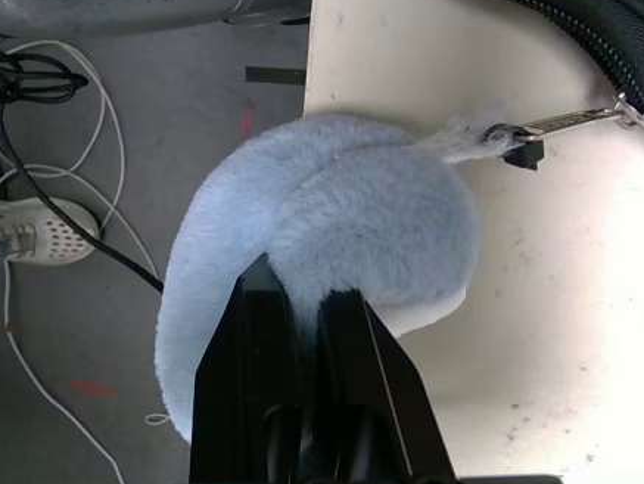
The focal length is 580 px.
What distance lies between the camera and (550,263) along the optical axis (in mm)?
225

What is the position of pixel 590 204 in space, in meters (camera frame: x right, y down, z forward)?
(0.096, -0.014, 0.216)

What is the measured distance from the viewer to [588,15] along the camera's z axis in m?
0.187

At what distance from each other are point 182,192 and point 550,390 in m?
0.868

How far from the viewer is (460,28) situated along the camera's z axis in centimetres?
20.1

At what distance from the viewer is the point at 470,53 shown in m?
0.203

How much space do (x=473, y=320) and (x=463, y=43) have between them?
105 millimetres

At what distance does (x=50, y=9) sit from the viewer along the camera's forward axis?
0.945ft

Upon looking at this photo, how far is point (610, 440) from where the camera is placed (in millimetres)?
252

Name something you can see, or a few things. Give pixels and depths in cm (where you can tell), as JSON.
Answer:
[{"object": "fluffy pale blue-grey pompom", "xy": [327, 239]}, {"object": "short metal link", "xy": [569, 118], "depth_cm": 20.5}]

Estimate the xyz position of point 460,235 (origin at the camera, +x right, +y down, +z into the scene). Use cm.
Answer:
(3.6, -0.2, 15.4)

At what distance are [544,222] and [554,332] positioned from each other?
0.154 ft

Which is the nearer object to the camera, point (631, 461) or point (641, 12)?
point (641, 12)

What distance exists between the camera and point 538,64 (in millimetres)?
203

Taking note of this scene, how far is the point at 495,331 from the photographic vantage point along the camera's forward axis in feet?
0.775

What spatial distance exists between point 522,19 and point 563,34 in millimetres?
15
